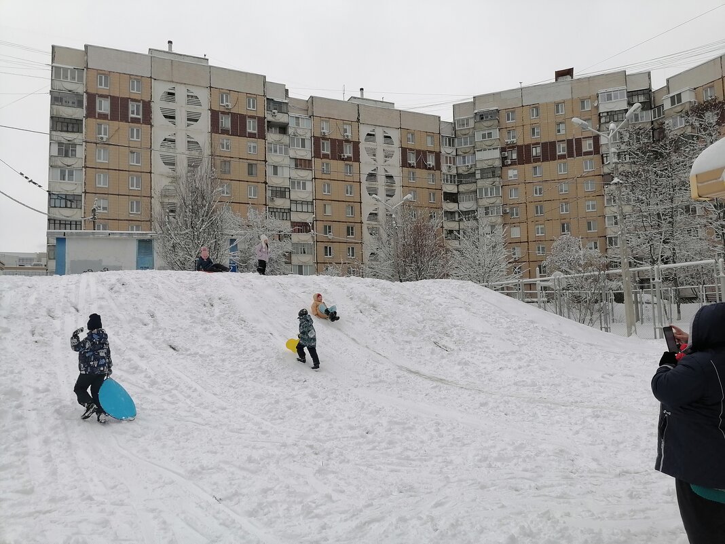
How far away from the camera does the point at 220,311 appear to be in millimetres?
14406

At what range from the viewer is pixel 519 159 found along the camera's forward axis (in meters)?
56.2

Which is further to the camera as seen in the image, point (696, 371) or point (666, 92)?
point (666, 92)

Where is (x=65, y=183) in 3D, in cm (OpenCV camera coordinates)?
(-2461, -737, 4228)

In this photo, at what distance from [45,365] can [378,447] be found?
22.6ft

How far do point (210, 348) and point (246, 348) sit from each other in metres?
0.83

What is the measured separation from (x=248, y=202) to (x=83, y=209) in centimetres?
1403

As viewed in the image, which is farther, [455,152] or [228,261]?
[455,152]

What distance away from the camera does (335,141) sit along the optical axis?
53.7 m

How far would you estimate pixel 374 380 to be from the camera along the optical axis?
1166 centimetres

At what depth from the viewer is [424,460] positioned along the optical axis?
6680 mm

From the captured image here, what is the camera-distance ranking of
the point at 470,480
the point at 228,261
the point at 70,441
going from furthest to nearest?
the point at 228,261 → the point at 70,441 → the point at 470,480

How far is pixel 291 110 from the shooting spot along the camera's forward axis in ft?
172

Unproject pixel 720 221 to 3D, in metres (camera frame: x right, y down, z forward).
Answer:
(19.16, -2.72, 27.30)

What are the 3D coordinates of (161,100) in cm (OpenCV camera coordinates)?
(-1816, -1549, 4603)

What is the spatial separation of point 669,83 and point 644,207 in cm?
2710

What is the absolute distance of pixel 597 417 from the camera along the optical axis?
874 cm

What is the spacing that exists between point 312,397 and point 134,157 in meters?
41.6

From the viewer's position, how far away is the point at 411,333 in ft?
50.4

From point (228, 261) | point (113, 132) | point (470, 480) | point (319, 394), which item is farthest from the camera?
point (113, 132)

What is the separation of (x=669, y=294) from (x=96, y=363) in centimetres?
1898

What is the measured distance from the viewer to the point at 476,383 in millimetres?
11969

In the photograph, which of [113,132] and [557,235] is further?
[557,235]
